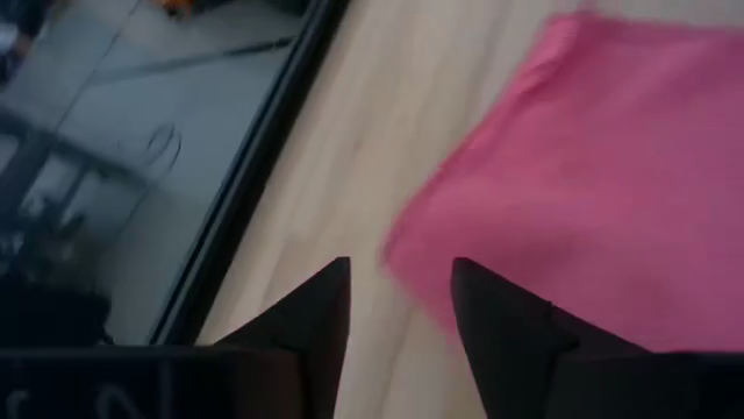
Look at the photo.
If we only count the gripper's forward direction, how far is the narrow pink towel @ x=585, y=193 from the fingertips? 0.041 m
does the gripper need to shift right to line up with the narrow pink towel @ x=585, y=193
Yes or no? yes
